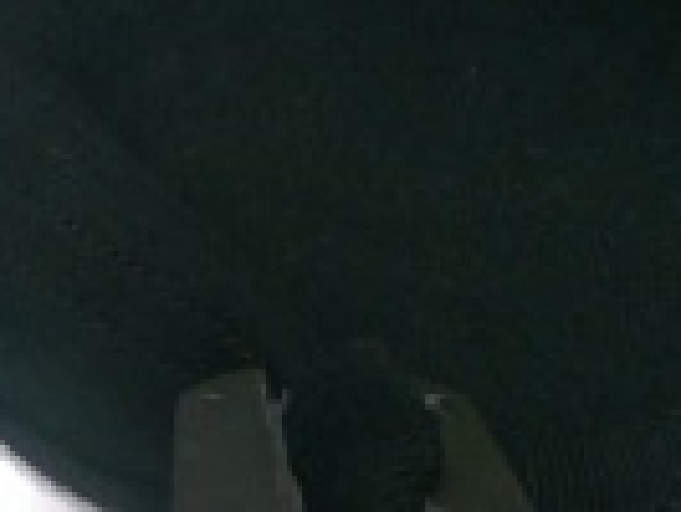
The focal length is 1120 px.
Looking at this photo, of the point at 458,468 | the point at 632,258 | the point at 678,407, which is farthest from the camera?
the point at 632,258

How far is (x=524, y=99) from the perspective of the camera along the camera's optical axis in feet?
0.49

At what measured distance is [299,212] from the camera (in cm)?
12.5

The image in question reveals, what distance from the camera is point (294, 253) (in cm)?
11.9

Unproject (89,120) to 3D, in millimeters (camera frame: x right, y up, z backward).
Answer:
(-28, 15, -124)

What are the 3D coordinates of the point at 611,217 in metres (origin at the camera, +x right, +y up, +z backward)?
(0.031, 0.004, -0.135)

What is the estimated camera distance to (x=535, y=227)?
131 mm

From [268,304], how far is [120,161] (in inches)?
0.92

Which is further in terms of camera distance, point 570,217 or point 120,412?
point 570,217

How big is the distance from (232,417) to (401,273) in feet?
0.12

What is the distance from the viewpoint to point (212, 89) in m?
0.14

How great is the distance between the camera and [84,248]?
4.20 inches

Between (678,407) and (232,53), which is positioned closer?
(678,407)

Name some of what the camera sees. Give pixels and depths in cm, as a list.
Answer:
- cloth (673, 166): 14.6 cm

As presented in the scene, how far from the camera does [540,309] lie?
120mm

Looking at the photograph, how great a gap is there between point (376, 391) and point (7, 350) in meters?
0.03

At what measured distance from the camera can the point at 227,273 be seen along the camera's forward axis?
10.9cm

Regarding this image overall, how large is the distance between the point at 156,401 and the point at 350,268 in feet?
0.10
